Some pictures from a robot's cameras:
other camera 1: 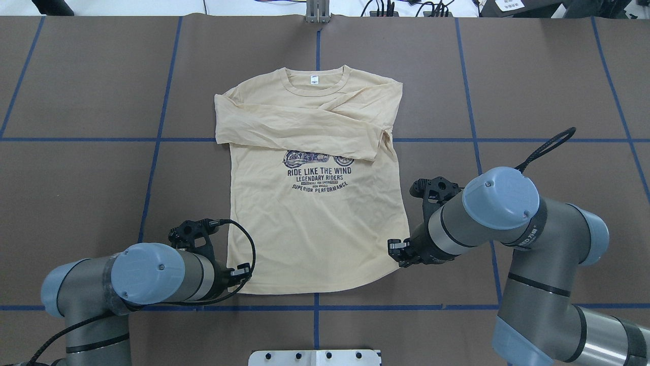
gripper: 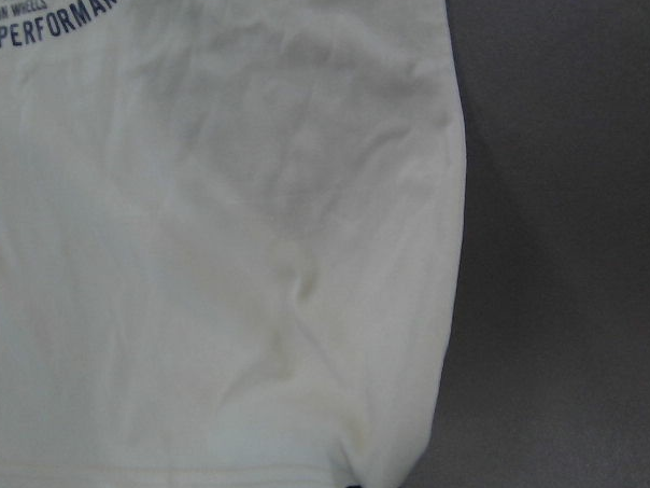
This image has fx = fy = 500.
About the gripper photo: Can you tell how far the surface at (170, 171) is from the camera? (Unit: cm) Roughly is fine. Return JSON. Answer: {"answer_cm": 23}
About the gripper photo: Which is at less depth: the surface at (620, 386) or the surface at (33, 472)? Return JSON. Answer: {"answer": "surface at (620, 386)"}
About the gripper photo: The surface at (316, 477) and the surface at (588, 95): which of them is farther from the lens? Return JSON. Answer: {"answer": "surface at (316, 477)"}
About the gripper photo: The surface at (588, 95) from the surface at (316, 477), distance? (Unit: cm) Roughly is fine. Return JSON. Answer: {"answer_cm": 19}
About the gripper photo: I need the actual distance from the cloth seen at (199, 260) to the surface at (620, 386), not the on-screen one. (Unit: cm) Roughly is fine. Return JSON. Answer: {"answer_cm": 19}
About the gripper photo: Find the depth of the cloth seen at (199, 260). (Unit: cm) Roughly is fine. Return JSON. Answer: {"answer_cm": 23}
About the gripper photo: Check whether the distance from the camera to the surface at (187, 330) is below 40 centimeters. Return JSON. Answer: {"answer": true}
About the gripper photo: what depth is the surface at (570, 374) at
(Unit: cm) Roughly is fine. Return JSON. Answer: {"answer_cm": 20}
